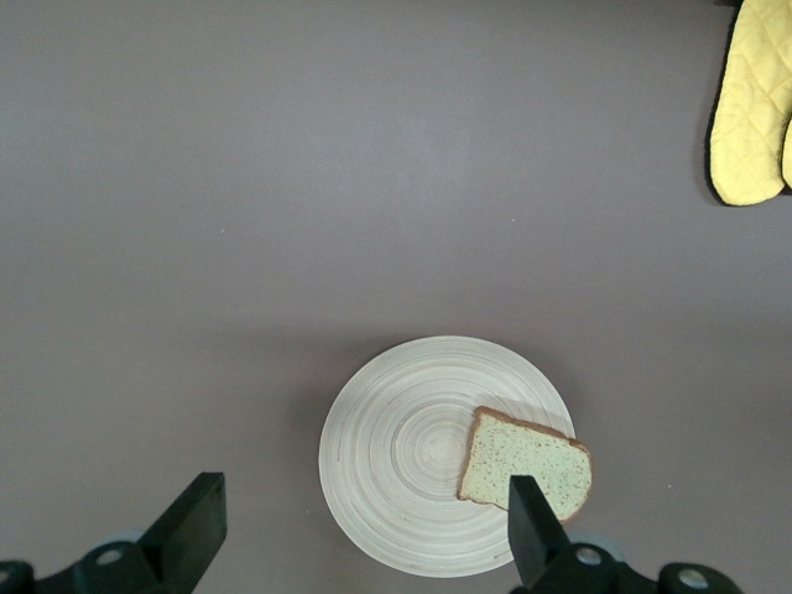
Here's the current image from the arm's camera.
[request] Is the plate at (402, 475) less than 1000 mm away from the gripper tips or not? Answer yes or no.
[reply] yes
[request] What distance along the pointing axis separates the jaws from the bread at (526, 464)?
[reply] 37.3 cm
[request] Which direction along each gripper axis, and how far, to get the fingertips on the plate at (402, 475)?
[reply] right 1.3 cm, down 18.6 cm and forward 40.7 cm
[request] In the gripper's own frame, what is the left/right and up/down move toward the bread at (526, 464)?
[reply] right 15.5 cm and down 15.8 cm
